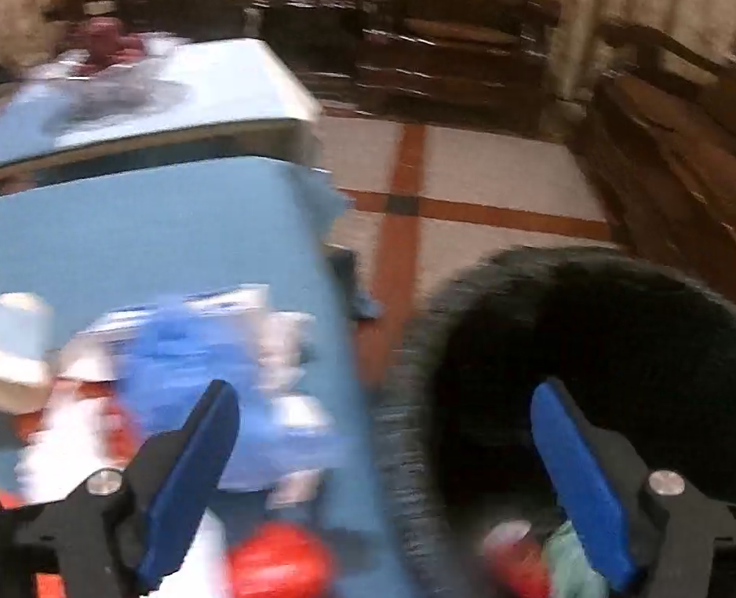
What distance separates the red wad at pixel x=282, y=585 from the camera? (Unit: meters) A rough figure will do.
Its depth is about 0.16 meters.
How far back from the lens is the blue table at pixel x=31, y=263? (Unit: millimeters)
Somewhere near 351 millimeters.
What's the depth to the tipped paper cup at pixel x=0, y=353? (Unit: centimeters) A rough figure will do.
It's 23 centimeters away.
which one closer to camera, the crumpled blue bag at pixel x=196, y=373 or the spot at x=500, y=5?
I'd say the crumpled blue bag at pixel x=196, y=373.
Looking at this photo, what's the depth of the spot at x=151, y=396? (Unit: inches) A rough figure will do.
7 inches.
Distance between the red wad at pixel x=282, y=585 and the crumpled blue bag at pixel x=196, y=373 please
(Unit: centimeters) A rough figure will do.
My estimate is 9 centimeters.
